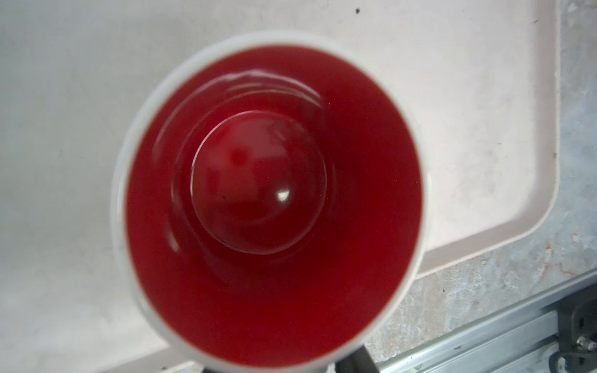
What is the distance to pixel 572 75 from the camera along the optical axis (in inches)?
7.67

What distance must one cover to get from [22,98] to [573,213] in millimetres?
377

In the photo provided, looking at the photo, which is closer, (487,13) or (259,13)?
(259,13)

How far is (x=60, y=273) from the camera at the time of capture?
0.120m

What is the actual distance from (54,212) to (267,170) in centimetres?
10.8

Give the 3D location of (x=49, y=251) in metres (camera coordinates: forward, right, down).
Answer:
(0.117, -0.126, 0.031)

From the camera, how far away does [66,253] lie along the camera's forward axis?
119 mm

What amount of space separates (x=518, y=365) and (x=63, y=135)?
36.6cm

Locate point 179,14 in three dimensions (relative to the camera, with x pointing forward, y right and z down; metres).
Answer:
(0.120, -0.060, -0.080)

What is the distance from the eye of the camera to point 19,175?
11.1 cm

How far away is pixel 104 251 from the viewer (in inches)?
4.88

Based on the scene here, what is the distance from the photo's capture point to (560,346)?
0.232 meters

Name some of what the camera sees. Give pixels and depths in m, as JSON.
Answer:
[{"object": "red-inside cup", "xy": [270, 200], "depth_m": 0.135}, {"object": "tray", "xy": [472, 79], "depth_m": 0.169}]

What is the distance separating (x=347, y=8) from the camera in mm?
142

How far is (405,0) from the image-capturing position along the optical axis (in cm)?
15.0

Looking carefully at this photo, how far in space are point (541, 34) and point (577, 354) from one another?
247 mm

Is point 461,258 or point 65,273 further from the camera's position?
point 461,258
